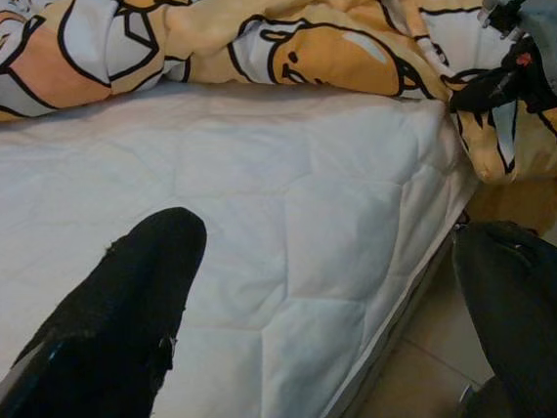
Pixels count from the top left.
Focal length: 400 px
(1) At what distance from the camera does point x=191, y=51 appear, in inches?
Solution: 14.7 in
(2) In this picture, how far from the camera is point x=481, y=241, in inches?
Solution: 3.5 in
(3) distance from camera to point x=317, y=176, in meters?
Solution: 0.365 m
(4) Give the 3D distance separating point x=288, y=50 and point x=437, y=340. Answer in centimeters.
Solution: 74.7 cm
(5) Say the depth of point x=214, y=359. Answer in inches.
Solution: 10.9 in
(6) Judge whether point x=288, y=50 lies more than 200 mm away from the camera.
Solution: yes
